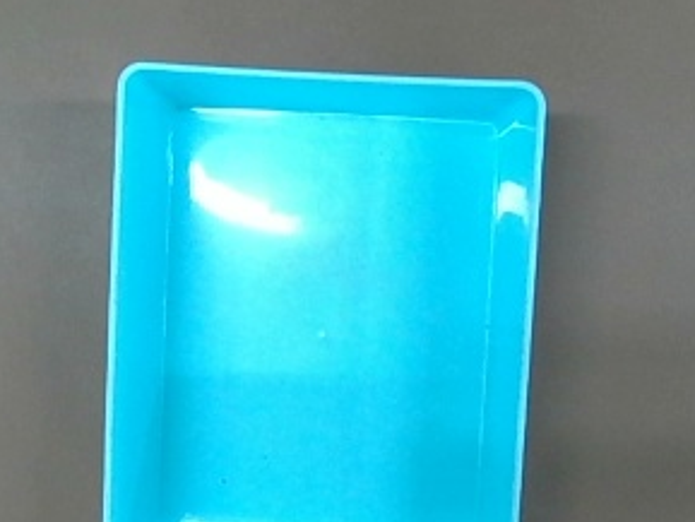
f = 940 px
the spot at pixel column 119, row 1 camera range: 0.631 metres
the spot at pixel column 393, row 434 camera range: 0.633 metres
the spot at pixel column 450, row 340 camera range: 0.632 metres
